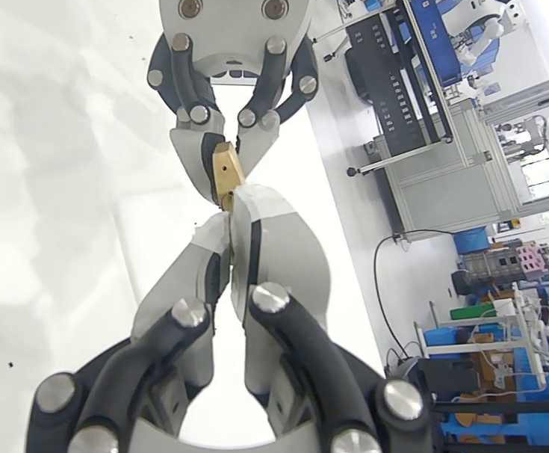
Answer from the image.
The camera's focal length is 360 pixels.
Q1. Need to know the nearer one: the spot at (113,243) or the spot at (314,186). Answer in a sentence.
A1. Measured from the camera, the closer of the spot at (113,243) and the spot at (314,186) is the spot at (113,243).

Q2. What distance separates the spot at (4,105) from the camera in cm? Answer in a sentence.
A2. The z-distance from the camera to the spot at (4,105) is 21.9cm.

Q3. What is the distance between the camera and the spot at (69,346) in cm? Answer in a sentence.
A3. The spot at (69,346) has a depth from the camera of 22.4cm.

Q4. Tell me which of the spot at (512,63) and the spot at (36,33) sits nearer to the lens. Answer in a sentence.
A4. Of the spot at (512,63) and the spot at (36,33), nearest the camera position is the spot at (36,33).

